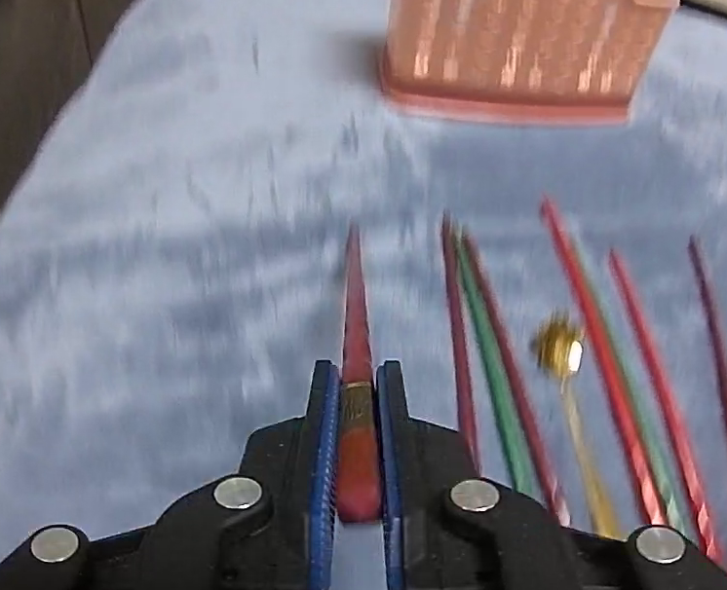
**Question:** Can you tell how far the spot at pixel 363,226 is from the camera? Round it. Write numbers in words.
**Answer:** thirty-one centimetres

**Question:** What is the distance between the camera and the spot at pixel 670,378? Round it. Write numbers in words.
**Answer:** twenty-eight centimetres

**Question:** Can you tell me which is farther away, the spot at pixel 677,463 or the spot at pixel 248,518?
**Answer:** the spot at pixel 677,463

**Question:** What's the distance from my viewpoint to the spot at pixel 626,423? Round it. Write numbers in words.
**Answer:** twenty-six centimetres

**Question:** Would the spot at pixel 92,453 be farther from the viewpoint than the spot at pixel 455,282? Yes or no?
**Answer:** no

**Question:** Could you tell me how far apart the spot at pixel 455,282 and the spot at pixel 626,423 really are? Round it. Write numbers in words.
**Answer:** eleven centimetres

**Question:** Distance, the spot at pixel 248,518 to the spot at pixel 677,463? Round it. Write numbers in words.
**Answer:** twenty-five centimetres

